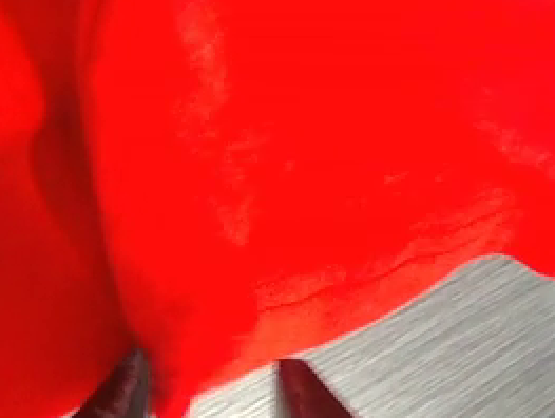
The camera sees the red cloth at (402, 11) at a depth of 6 in.
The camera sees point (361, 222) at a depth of 6 in.
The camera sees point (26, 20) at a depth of 5 in.
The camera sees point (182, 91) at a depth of 5 in.
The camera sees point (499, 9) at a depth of 6 in.
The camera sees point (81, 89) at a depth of 5 in.
